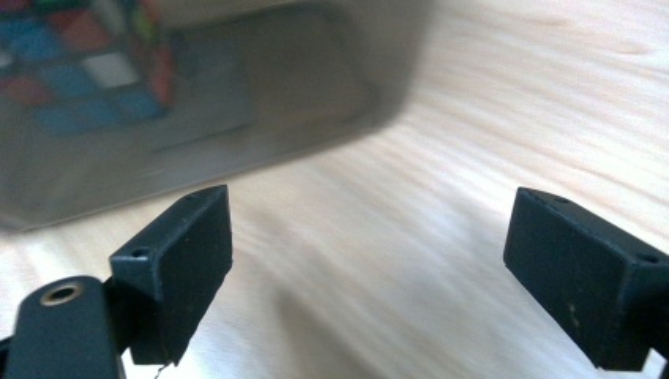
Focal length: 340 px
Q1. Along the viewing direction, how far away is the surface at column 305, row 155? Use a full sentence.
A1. The estimated depth of the surface at column 305, row 155 from the camera is 15.4 centimeters.

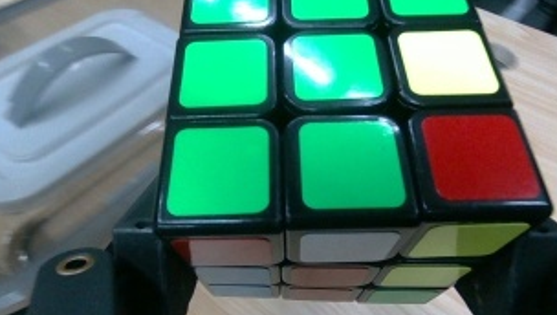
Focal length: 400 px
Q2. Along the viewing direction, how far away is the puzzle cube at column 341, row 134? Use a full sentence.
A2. The estimated depth of the puzzle cube at column 341, row 134 from the camera is 5.7 centimeters.

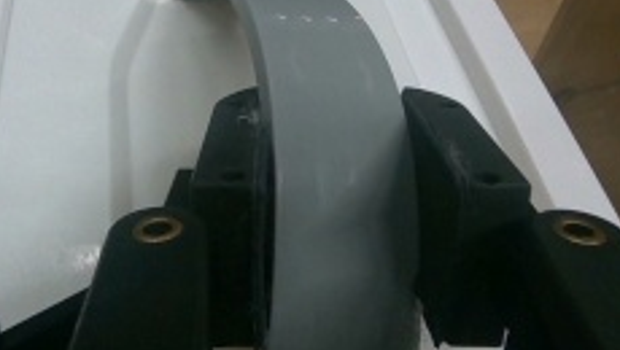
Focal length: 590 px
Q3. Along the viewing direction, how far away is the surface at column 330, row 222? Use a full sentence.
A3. The estimated depth of the surface at column 330, row 222 from the camera is 8.1 centimeters.

